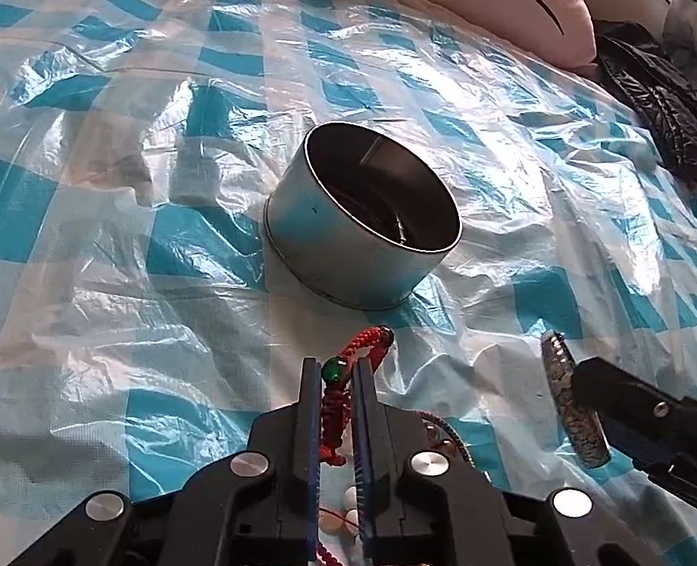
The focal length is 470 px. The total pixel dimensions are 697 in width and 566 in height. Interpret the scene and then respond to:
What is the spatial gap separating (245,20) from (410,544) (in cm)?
51.4

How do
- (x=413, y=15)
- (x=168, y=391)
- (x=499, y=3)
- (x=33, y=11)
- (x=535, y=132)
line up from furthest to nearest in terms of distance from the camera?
(x=499, y=3)
(x=413, y=15)
(x=535, y=132)
(x=33, y=11)
(x=168, y=391)

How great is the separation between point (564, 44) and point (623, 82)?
0.593 feet

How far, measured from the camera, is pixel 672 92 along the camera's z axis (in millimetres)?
883

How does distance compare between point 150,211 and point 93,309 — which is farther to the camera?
point 150,211

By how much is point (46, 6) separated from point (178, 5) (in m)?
0.162

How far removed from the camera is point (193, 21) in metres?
0.399

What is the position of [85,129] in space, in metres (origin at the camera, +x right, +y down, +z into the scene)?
(-0.146, -0.084, 0.221)

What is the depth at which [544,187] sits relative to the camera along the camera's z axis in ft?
1.266

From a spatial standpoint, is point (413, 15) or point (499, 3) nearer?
point (413, 15)

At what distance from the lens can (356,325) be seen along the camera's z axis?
0.231 meters

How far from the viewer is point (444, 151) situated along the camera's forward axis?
1.253ft

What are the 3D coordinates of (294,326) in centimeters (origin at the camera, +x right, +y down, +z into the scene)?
(-2.4, 1.9, 20.7)

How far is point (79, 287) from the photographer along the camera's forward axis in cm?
16.6

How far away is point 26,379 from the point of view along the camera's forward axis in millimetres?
133

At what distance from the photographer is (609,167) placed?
22.05 inches

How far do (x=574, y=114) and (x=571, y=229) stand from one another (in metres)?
0.410
